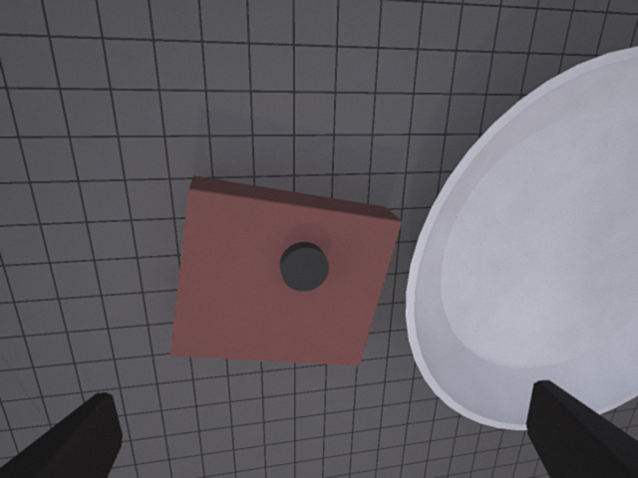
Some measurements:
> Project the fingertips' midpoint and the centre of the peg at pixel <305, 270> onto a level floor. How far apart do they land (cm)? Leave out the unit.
1
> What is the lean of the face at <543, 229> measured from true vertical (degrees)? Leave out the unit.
90
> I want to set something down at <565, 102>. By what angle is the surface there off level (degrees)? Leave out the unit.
37
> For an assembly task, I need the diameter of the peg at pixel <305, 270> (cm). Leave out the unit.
2
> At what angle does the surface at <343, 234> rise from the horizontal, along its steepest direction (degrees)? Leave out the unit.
0
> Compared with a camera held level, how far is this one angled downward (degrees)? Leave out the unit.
65
